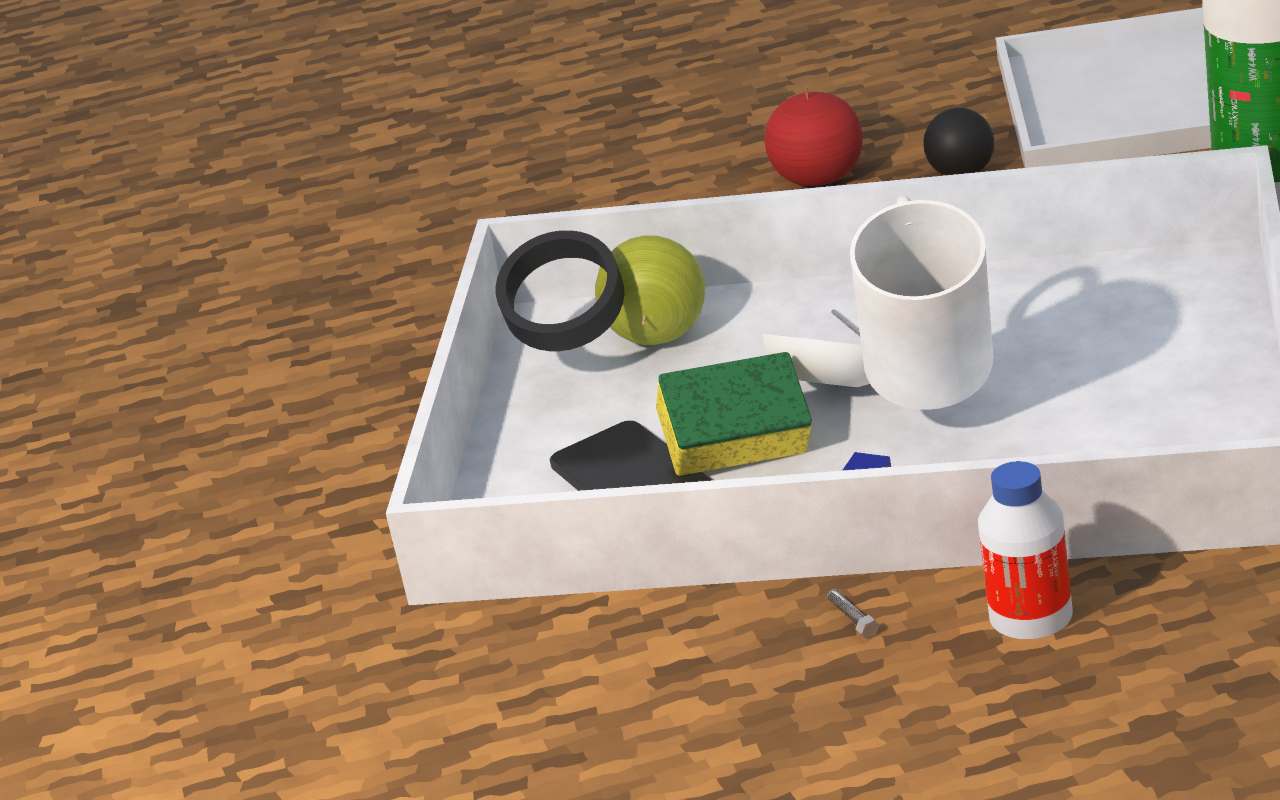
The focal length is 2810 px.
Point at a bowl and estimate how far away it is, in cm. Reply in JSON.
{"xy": [821, 360], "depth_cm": 196.1}
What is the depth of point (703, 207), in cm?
214.5
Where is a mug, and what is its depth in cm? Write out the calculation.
Position in the image: (927, 330)
Endpoints: (914, 201), (929, 408)
Apparent size = sqrt((929 - 914)**2 + (408 - 201)**2) = 208 px
True size ~ 14.1 cm
Depth = focal length * true size / apparent size = 2810 * 14.1 / 208 = 190.5 cm
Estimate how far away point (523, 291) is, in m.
2.202
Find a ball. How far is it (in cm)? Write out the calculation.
Position in the image: (958, 142)
Endpoints: (923, 144), (993, 137)
Apparent size = sqrt((993 - 923)**2 + (144 - 137)**2) = 70 px
True size ~ 5.5 cm
Depth = focal length * true size / apparent size = 2810 * 5.5 / 70 = 220.8 cm
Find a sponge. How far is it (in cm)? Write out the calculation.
Position in the image: (733, 413)
Endpoints: (662, 426), (805, 400)
Apparent size = sqrt((805 - 662)**2 + (426 - 400)**2) = 145 px
True size ~ 10.0 cm
Depth = focal length * true size / apparent size = 2810 * 10.0 / 145 = 193.8 cm
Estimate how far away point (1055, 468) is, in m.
1.774
